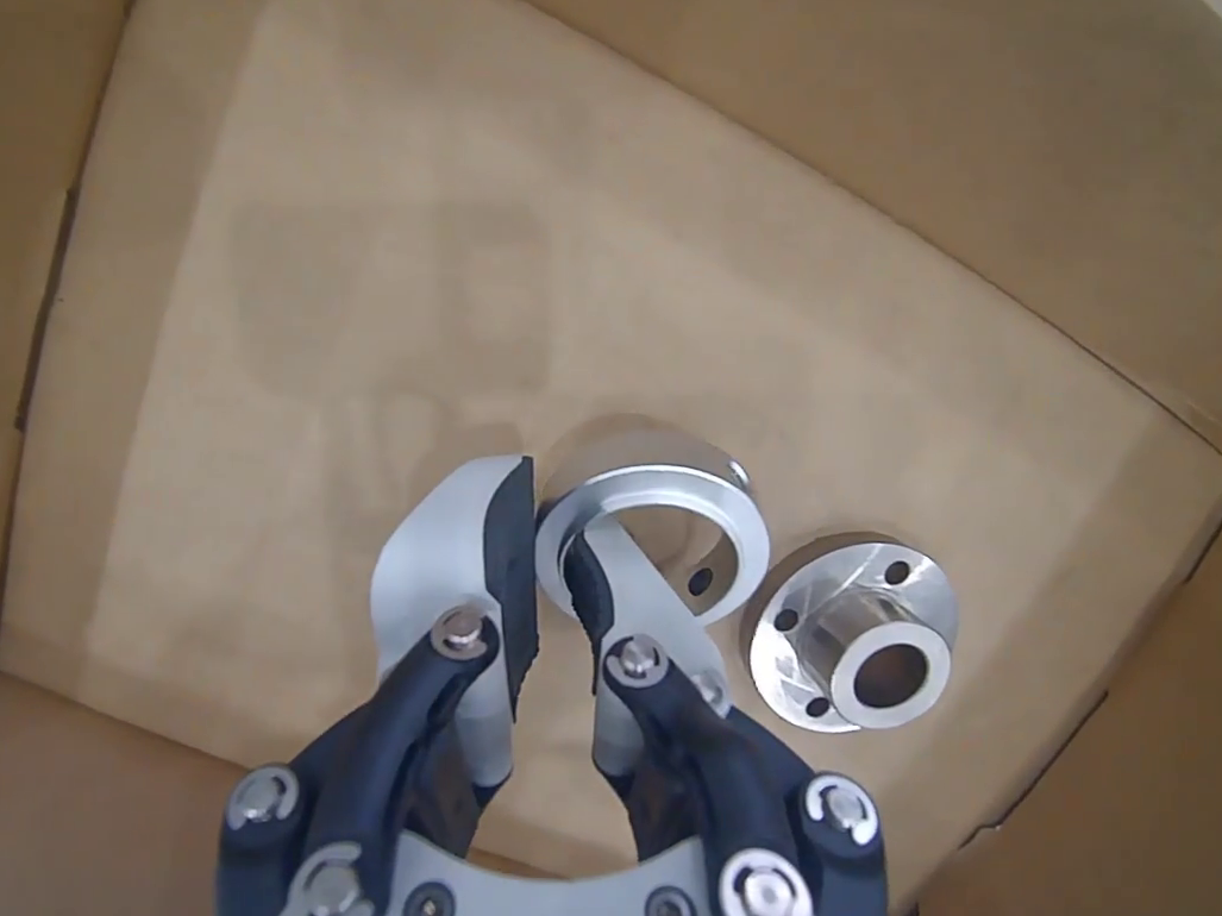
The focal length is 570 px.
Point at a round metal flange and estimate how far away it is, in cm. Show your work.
Location: (851, 644)
Opposite edges: (851, 539), (851, 731)
Size in the image = 731 - 539 = 192 px
Physical size ≈ 4.7 cm
Depth = focal length · physical size / size in the image = 570 · 4.7 / 192 = 14.0 cm
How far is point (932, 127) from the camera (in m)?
0.10
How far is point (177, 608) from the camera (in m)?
0.14
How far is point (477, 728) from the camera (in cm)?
8.9
